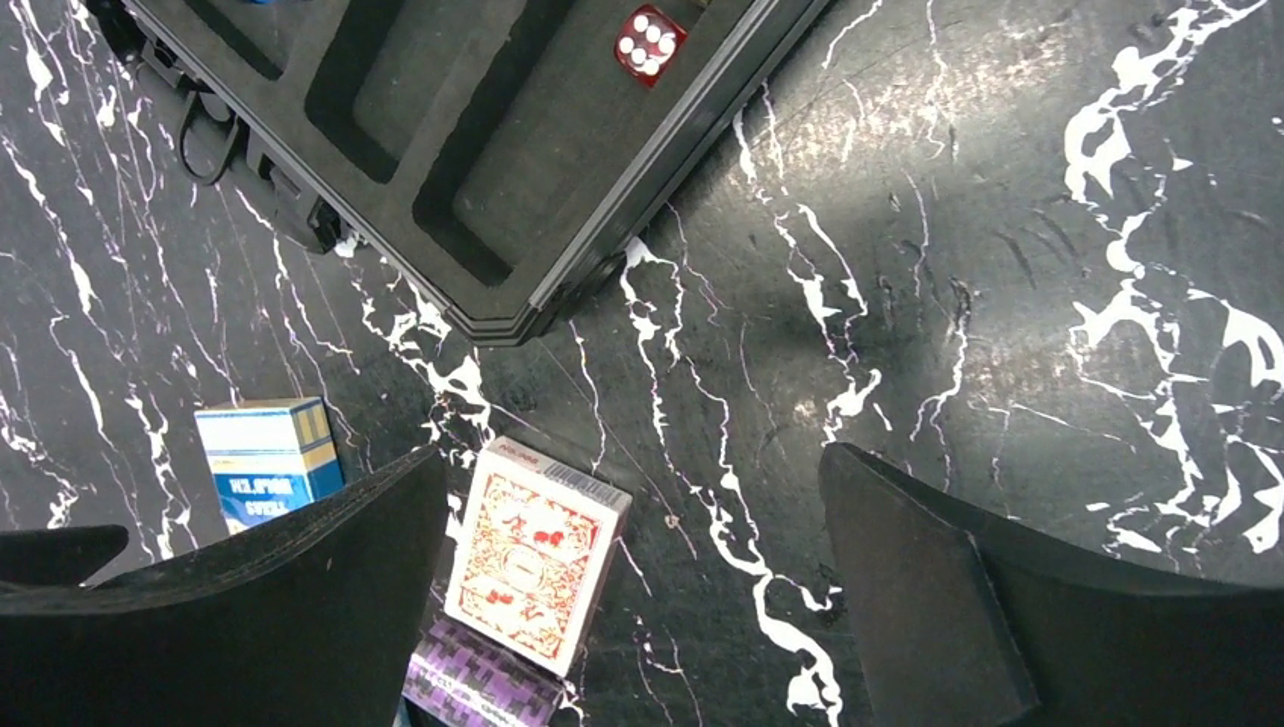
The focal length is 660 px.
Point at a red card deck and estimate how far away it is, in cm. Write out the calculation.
Location: (545, 514)
Opposite edges: (464, 533), (603, 581)
Apparent size = √((603 − 464)² + (581 − 533)²) = 147 px
Actual size ≈ 6.6 cm
Distance = focal length × actual size / apparent size = 660 × 6.6 / 147 = 29.6 cm
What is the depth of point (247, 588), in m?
0.073
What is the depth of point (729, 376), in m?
0.249
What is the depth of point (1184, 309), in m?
0.195
